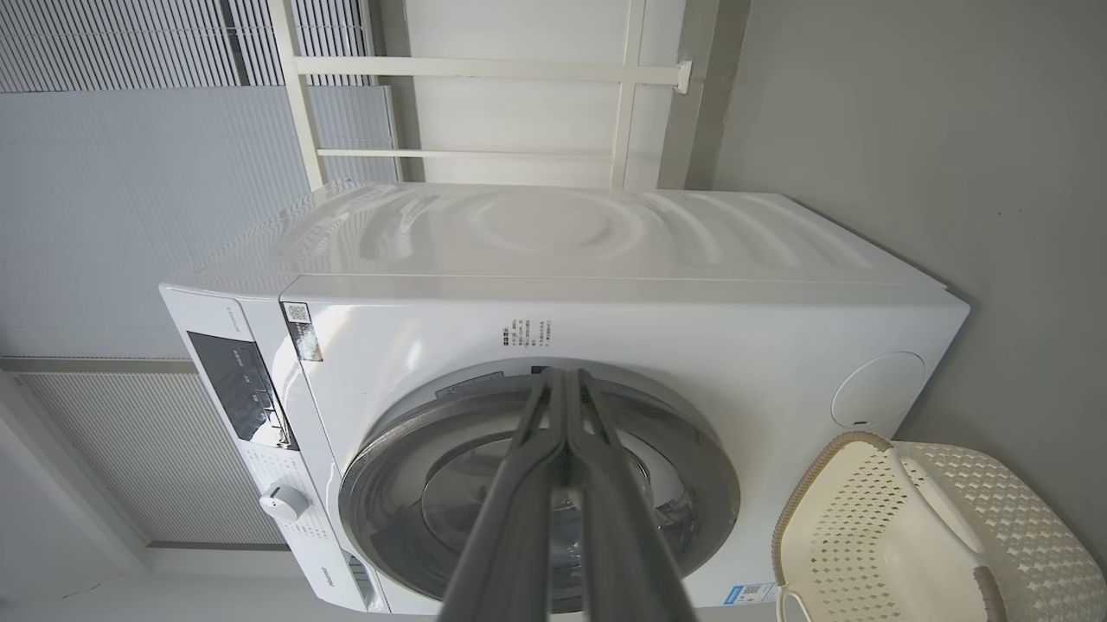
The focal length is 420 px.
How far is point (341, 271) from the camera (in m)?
0.421
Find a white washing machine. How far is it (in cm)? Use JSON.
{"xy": [374, 318], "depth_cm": 38.4}
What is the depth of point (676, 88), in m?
1.012
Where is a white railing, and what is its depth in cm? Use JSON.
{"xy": [628, 74], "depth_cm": 98.6}
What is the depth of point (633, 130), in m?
1.090
